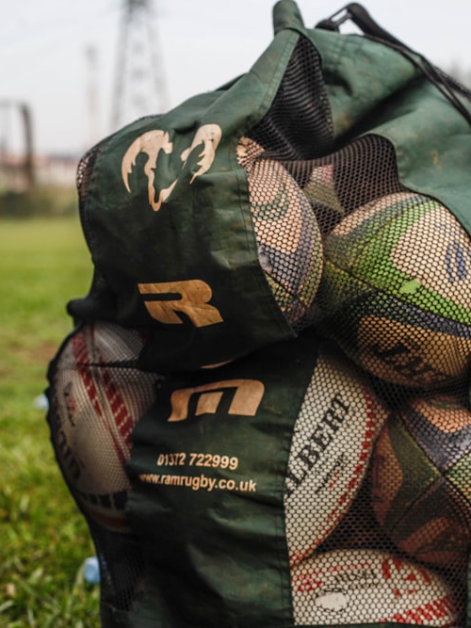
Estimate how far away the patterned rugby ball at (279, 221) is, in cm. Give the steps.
Opposite edges: (254, 141), (293, 326)
Physical size ≈ 38.6 cm
Size in the image = √((293 - 254)² + (326 - 141)²) = 189 px
Focal length ≈ 920 px
Distance from the camera = focal length · physical size / size in the image = 920 · 38.6 / 189 = 187.9 cm
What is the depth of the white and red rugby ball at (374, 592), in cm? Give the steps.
Opposite edges: (291, 586), (450, 587)
Physical size ≈ 33.7 cm
Size in the image = √((450 - 291)² + (587 - 586)²) = 159 px
Distance from the camera = focal length · physical size / size in the image = 920 · 33.7 / 159 = 195.0 cm
